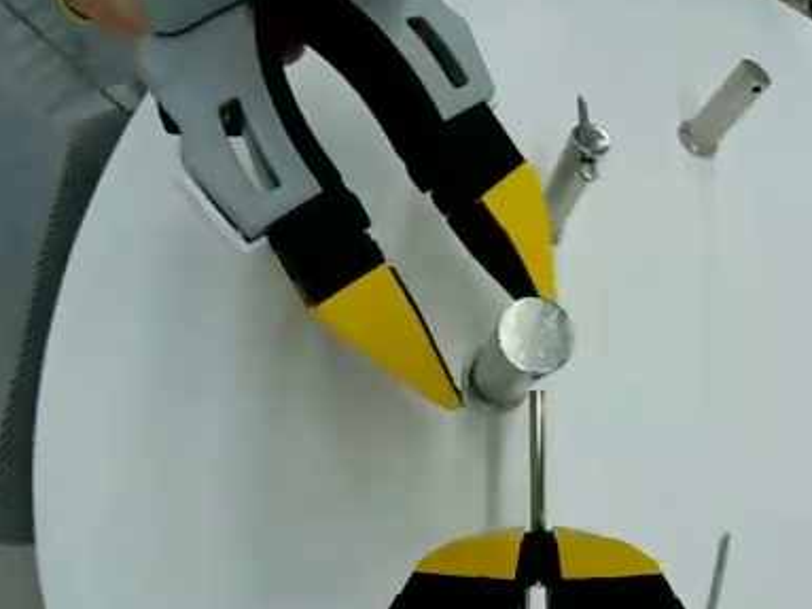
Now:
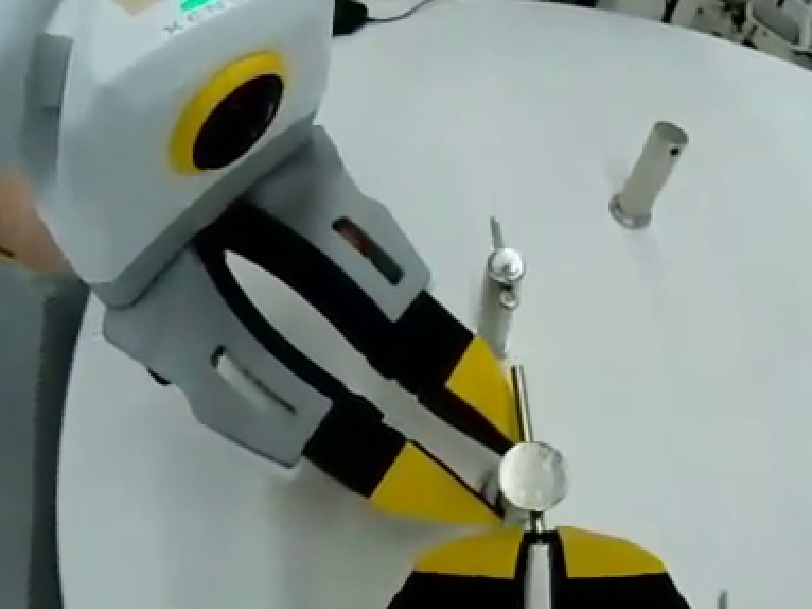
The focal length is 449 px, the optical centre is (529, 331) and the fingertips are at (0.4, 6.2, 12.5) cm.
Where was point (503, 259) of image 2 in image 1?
[590, 131]
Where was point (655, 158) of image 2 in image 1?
[734, 92]
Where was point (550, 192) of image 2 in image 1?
[624, 101]
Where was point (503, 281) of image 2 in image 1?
[586, 152]
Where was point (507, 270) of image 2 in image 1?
[593, 142]
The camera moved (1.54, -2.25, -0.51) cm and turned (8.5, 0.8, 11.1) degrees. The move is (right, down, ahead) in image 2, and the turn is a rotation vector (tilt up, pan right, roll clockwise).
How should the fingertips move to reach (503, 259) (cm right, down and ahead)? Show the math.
Match in image 1: (590, 131)
Lens distortion: too large to triangulate
Estimated depth ≈ 14.9 cm
Right of the camera = (x − centre x) × depth / focal length = (503 − 529) × 14.9 / 449 = -0.9 cm
Down from the camera = (y − centre y) × depth / focal length = (259 − 331) × 14.9 / 449 = -2.4 cm
Offset = (right, down, depth) − fingertips = (-0.9, -2.4, 14.9) − (0.4, 6.2, 12.5) = (-1.3, -8.6, 2.4) cm
Is that point where the fingertips would close? no
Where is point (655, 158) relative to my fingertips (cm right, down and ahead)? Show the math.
Match in image 1: (734, 92)
Lens distortion: too large to triangulate
Estimated depth ≈ 21.3 cm
Right of the camera ≈ 6.5 cm
Down from the camera ≈ -9.0 cm
Offset = (right, down, depth) − fingertips = (6.5, -9.0, 21.3) − (0.4, 6.2, 12.5) = (6.1, -15.2, 8.8) cm
Is that point where the fingertips would close? no
